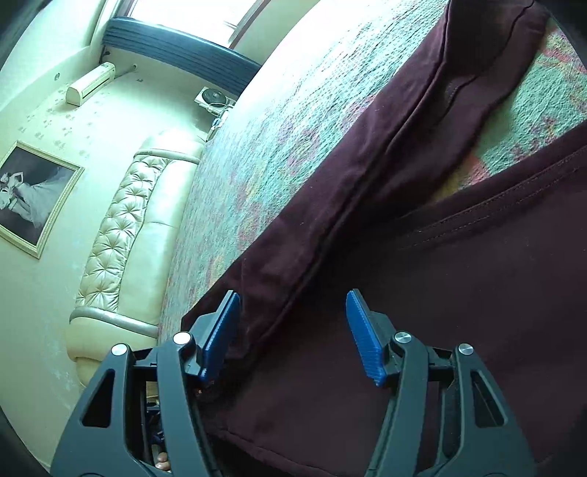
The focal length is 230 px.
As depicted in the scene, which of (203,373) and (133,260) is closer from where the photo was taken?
(203,373)

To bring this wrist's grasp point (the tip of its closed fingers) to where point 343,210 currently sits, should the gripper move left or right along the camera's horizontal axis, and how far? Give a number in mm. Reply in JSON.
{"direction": "right", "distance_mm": 32}

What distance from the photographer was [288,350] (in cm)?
18.3

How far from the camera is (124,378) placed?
4.6 centimetres

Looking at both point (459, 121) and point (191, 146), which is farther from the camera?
point (191, 146)

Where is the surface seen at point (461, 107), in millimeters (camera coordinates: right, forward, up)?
(101, 89, 79)

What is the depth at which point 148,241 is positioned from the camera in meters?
1.174

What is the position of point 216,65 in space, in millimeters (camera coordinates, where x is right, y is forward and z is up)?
(-935, 2076, 2164)

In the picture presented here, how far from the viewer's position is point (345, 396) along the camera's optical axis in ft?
0.391

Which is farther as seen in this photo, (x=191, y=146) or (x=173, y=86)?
(x=173, y=86)

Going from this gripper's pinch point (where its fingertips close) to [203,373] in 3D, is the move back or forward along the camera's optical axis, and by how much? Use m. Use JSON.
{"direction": "back", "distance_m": 0.066}

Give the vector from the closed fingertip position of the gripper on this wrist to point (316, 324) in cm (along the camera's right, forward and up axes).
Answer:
(1.8, 3.9, -3.0)

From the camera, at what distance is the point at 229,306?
4.05 inches

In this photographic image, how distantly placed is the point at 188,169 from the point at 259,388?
5.396 ft

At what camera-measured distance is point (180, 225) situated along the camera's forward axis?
1.276m

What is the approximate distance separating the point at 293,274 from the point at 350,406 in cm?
10.5

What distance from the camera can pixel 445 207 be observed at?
9.8 centimetres

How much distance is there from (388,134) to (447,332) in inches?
4.62

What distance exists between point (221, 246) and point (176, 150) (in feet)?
5.082

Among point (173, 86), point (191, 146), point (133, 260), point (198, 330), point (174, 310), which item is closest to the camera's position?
point (198, 330)

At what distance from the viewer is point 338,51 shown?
25.6cm

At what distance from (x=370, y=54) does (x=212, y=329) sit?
0.982 feet

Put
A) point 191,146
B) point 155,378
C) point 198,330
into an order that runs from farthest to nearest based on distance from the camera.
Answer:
point 191,146 > point 198,330 > point 155,378

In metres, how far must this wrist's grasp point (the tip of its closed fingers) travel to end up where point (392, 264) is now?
0.063

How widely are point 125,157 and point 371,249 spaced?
7.028 feet

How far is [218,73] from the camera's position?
7.158 ft

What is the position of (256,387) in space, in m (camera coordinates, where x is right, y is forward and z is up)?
(-0.036, 0.196, -0.152)
